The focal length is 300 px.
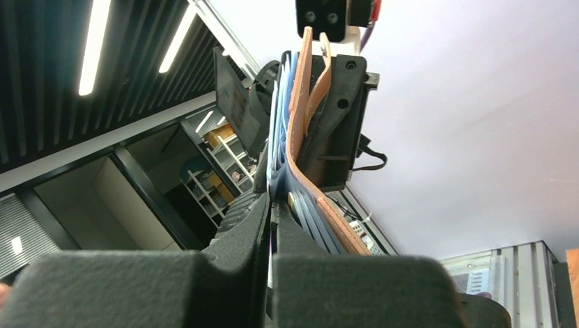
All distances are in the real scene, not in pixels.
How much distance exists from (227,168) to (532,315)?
4258 millimetres

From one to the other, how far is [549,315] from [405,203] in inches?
11.82

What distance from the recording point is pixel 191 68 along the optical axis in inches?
159.64

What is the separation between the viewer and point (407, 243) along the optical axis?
2.403 ft

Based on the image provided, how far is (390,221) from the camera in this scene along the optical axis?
2.401ft

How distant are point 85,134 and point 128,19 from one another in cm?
163.4

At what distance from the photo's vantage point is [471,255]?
649mm

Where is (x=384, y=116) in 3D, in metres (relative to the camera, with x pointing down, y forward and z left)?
(-0.098, 0.624, -0.197)

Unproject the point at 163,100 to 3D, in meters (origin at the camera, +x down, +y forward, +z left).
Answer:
(-0.898, 4.205, 1.786)

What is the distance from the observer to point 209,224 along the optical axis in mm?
4385

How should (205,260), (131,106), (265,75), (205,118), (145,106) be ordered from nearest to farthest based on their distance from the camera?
(205,260) → (265,75) → (131,106) → (145,106) → (205,118)

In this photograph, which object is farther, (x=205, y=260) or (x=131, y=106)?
(x=131, y=106)

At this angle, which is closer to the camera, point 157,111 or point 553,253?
point 553,253

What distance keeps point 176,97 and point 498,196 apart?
14.700ft

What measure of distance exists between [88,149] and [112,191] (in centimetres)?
80.0

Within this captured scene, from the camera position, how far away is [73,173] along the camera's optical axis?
3667 mm

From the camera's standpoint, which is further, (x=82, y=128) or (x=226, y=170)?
(x=226, y=170)

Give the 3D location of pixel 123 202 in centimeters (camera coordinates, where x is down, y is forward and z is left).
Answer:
(53.1, 410.1, 229.8)

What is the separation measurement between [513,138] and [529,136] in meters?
0.022

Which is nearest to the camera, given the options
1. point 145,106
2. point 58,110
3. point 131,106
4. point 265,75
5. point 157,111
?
point 265,75

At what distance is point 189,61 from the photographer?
389.4 centimetres

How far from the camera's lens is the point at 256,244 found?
8.6 cm

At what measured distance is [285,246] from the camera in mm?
84
